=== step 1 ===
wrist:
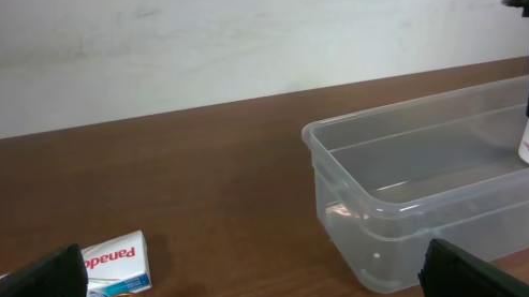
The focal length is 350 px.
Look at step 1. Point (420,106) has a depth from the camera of 0.339 metres.
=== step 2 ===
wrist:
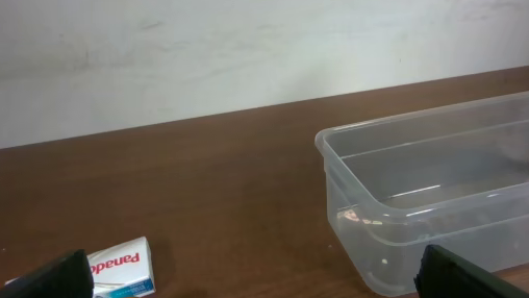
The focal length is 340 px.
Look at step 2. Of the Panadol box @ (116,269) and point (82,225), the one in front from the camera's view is the Panadol box @ (116,269).
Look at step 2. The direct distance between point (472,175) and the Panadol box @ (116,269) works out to 0.394 metres.
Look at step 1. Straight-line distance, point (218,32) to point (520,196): 0.467 metres.
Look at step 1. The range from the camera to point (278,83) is 0.634 metres.
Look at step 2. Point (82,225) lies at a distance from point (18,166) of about 0.225 metres.
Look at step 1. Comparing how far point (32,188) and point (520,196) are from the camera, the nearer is point (520,196).
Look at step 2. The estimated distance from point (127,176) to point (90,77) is 0.202 metres.
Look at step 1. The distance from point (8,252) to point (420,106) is 0.435 metres.
